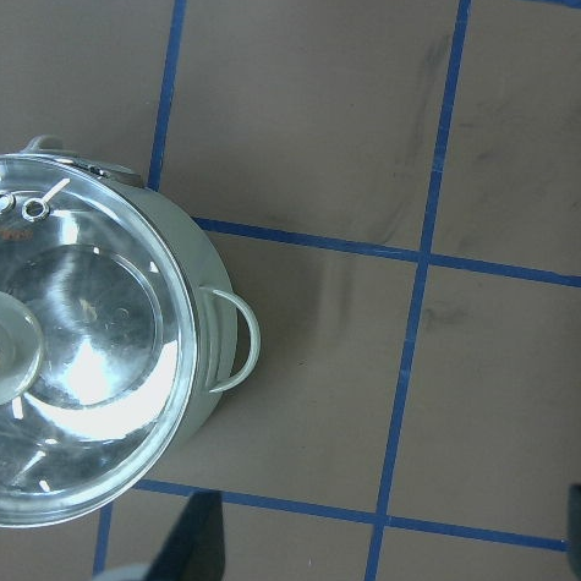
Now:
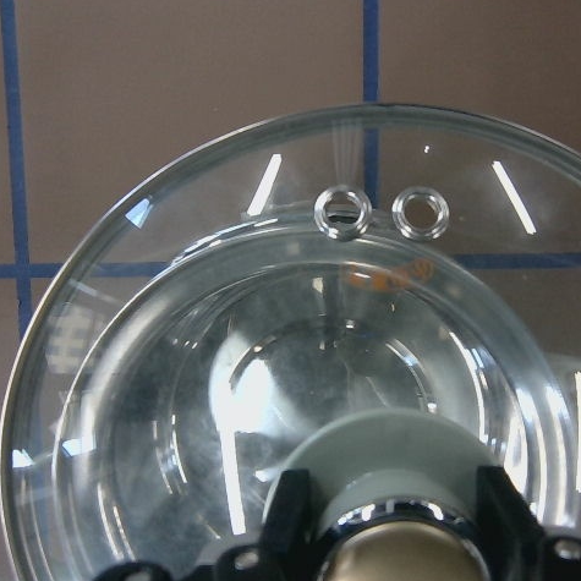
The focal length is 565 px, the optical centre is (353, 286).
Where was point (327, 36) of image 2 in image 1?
[139, 46]
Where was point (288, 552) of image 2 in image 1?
on the gripper
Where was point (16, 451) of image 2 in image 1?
out of view
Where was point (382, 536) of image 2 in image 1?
out of view
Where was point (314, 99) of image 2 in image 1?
[123, 91]
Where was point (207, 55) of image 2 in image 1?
[48, 44]
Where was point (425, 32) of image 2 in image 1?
[211, 56]
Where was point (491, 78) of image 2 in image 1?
[255, 99]
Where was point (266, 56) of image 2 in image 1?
[92, 53]
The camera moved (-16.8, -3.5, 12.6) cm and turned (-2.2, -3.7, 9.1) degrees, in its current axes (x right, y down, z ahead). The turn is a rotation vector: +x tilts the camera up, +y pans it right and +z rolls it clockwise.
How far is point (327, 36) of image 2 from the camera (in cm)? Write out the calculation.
Same point in image 1: (139, 46)
Lens distortion: small
Without the rotation = (139, 46) rotated by (2.2, 3.7, -9.1) degrees = (140, 60)
Parallax in x = 140 - 327 = -187 px
Pixels from centre = 140 - 353 = -213 px
Depth = (focal length * move right - pixels from centre * move ahead) / parallax = (565 * (-16.8) - (-213) * 12.6) / (-187) = (-9492 - (-2683.8)) / (-187) = -6808.2 / (-187) = 36.4 cm
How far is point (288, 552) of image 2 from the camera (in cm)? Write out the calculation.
Same point in image 1: it moves with the camera, so can't triangulate
Depth by eye ~ 11.7 cm
